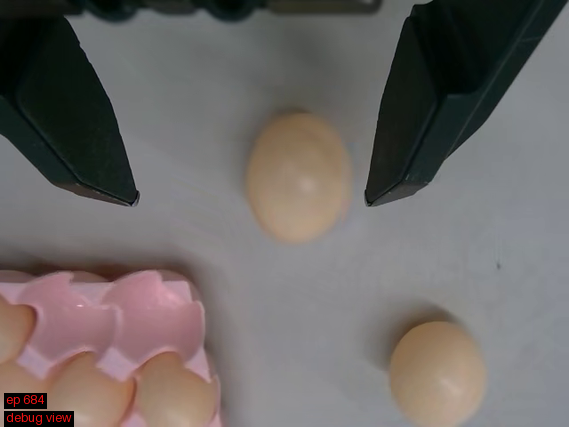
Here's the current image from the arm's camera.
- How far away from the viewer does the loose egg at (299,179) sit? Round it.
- 12 centimetres, roughly.
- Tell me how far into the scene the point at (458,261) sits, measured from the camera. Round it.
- Close to 15 centimetres.
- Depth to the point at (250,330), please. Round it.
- Its depth is about 19 centimetres.
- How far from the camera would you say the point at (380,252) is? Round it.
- Its depth is about 16 centimetres.
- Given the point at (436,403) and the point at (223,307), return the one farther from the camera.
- The point at (223,307) is further.
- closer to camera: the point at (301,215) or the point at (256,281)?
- The point at (301,215) is closer.
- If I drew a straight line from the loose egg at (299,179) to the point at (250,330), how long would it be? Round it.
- 11 centimetres or so.
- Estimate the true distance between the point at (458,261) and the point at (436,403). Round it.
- I get 6 centimetres.
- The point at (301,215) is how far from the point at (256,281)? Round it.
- My estimate is 6 centimetres.
